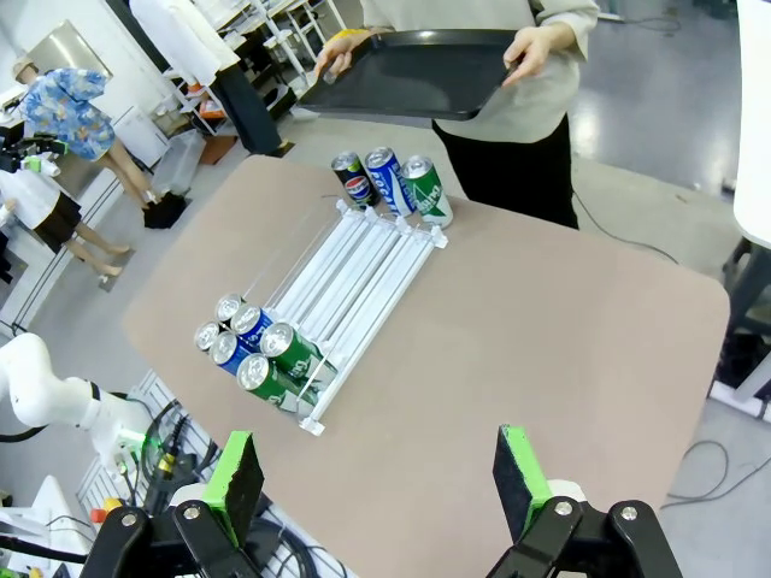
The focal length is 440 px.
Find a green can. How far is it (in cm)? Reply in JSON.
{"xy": [418, 171], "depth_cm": 65.2}
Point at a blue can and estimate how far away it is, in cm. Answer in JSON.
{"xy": [381, 161], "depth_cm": 69.5}
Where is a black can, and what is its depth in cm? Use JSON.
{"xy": [346, 165], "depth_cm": 75.5}
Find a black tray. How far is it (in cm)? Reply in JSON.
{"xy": [418, 72], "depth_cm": 74.8}
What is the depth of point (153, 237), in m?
3.02
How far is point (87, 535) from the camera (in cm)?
84.3
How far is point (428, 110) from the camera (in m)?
0.65
